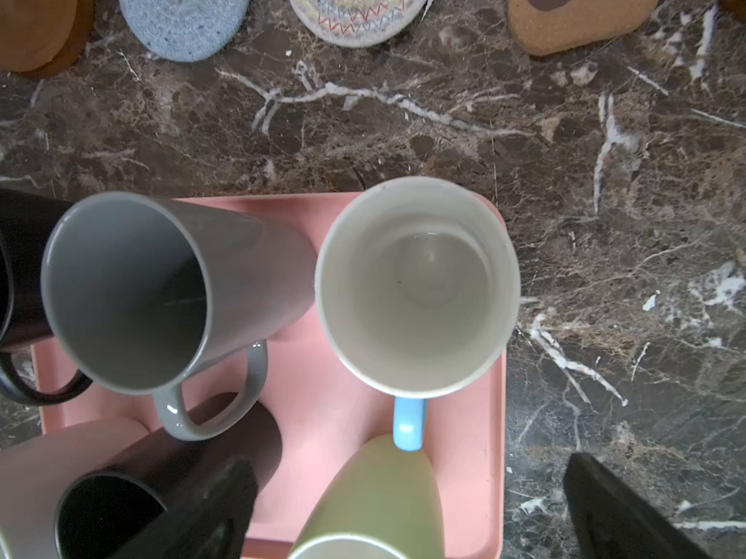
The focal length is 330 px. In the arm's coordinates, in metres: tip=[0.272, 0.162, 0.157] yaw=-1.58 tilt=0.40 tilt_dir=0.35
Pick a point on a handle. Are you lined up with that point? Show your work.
Handle: pixel (180, 426)
Where the gripper would land: (423, 400)
Offset right in the image ≈ -0.117 m
Offset up in the image ≈ -0.016 m
Image right, in the arm's axes = (cos(yaw), sin(yaw)) = (cos(-1.58), sin(-1.58)) = (-0.009, -1.000)
Image up, in the arm's axes = (-sin(yaw), cos(yaw)) = (1.000, -0.009)
Move = offset right × image right + offset up × image up = -0.117 × (-0.009, -1.000) + (-0.016) × (1.000, -0.009) = (-0.015, 0.117) m
Goal = tip + move = (0.272, 0.162) + (-0.015, 0.117) = (0.257, 0.279) m
Length of the move = √((-0.015)² + 0.117²) = 0.118 m
Lined up (within 0.02 m)? 0.118 ≥ 0.02, so no
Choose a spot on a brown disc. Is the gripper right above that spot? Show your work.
Brown disc: pixel (22, 31)
Where the gripper would land: (423, 400)
Offset right in the image ≈ -0.310 m
Offset up in the image ≈ 0.219 m
Image right, in the arm's axes = (cos(yaw), sin(yaw)) = (cos(-1.58), sin(-1.58)) = (-0.009, -1.000)
Image up, in the arm's axes = (-sin(yaw), cos(yaw)) = (1.000, -0.009)
Move = offset right × image right + offset up × image up = -0.310 × (-0.009, -1.000) + 0.219 × (1.000, -0.009) = (0.222, 0.308) m
Goal = tip + move = (0.272, 0.162) + (0.222, 0.308) = (0.494, 0.470) m
Length of the move = √(0.222² + 0.308²) = 0.380 m
Lined up (within 0.02 m)? 0.380 ≥ 0.02, so no
